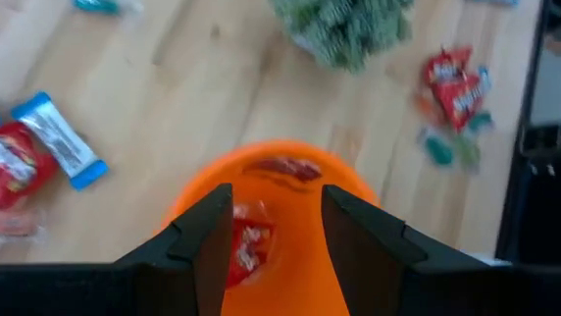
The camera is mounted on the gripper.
In the frame, are the gripper jaws left or right of the orange bowl at pixel x=315, y=256? Left
If the gripper moves to the left, does it get farther from the red packet at pixel x=249, y=245? Write 1 for yes and 0 for no. 0
To move away from the orange bowl at pixel x=315, y=256, should the gripper go up or down in the image? Up
